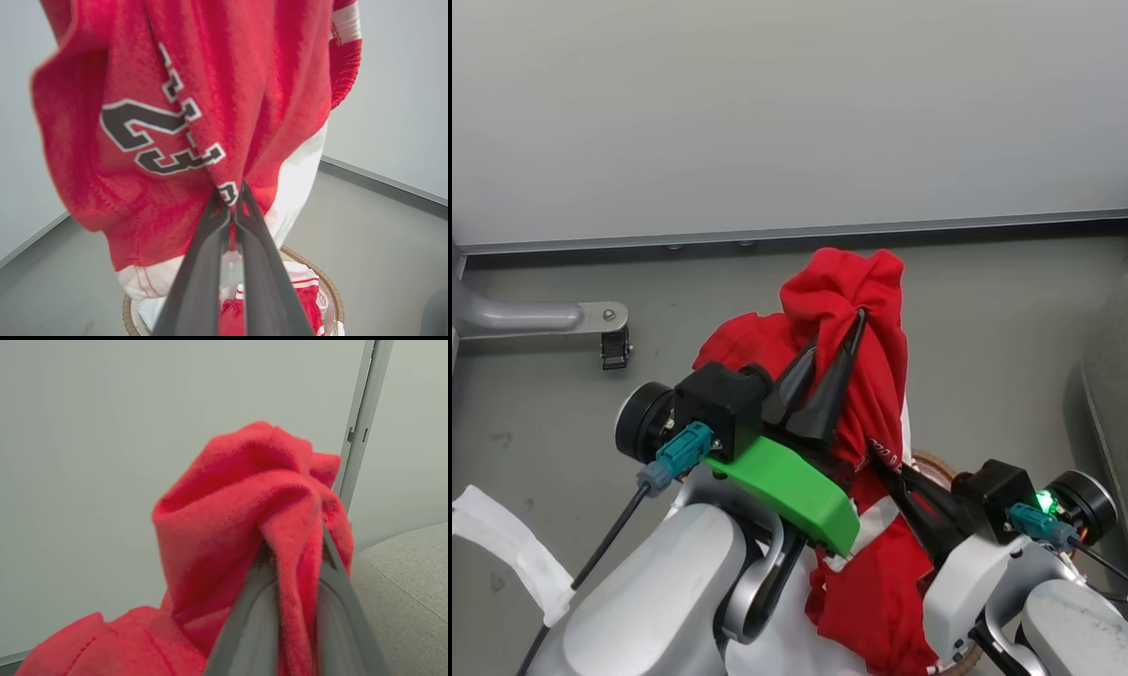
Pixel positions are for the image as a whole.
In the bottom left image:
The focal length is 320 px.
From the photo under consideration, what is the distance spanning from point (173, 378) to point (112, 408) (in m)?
0.104

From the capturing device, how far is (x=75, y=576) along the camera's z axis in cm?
60.3

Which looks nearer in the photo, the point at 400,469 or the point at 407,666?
the point at 407,666

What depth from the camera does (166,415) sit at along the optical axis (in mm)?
536

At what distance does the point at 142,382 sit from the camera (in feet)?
1.648

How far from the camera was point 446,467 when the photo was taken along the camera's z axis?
0.902m

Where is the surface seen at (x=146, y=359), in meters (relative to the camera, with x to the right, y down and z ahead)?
(-0.112, -0.221, 0.489)

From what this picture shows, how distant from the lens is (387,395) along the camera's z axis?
693mm

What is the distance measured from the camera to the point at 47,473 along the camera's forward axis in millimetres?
513

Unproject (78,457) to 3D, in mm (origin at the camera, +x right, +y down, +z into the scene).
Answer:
(-215, -76, 520)

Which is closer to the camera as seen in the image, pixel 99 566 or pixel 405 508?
pixel 99 566

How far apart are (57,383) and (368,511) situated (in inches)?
30.24

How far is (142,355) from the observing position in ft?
1.591

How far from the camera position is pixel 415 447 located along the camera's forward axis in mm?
806

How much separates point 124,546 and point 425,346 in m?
0.802

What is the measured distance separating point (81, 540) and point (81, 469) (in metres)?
0.124

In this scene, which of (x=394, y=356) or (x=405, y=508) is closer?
(x=394, y=356)
